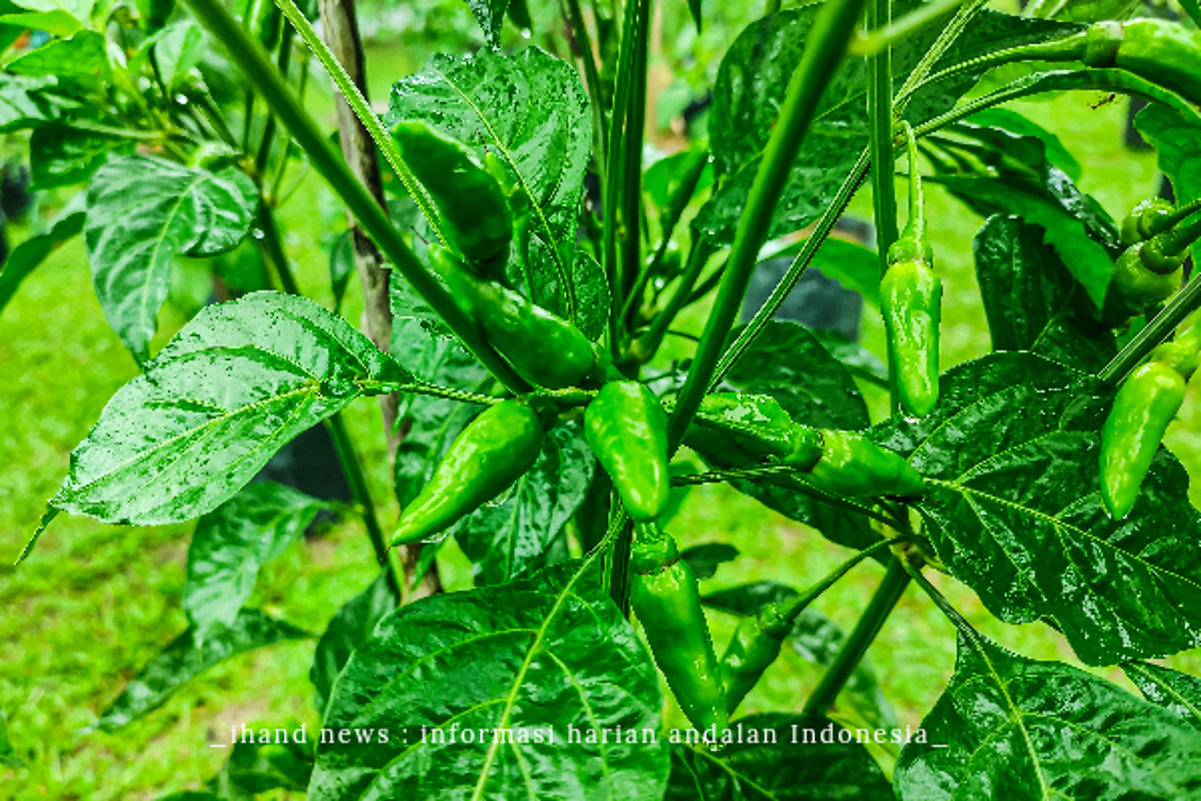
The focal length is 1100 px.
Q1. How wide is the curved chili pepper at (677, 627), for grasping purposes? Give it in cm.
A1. 1.3cm.

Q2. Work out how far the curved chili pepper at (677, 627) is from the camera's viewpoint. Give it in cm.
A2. 23.4cm.

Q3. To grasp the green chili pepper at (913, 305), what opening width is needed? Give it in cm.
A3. 1.2cm.

